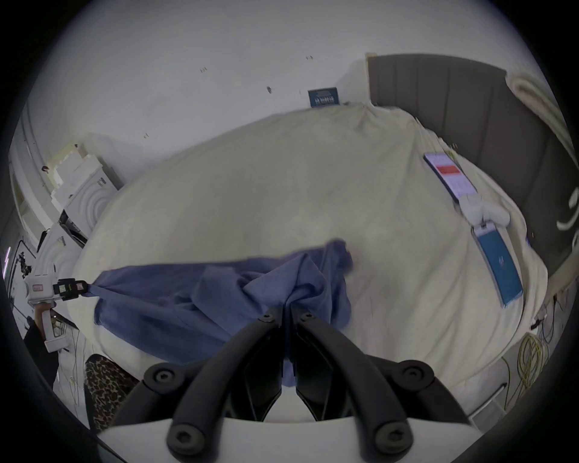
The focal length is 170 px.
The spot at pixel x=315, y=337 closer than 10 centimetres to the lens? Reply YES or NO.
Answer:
YES.
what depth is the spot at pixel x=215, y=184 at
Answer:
43.6 centimetres.
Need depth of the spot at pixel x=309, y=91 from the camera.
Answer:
About 80.1 centimetres.
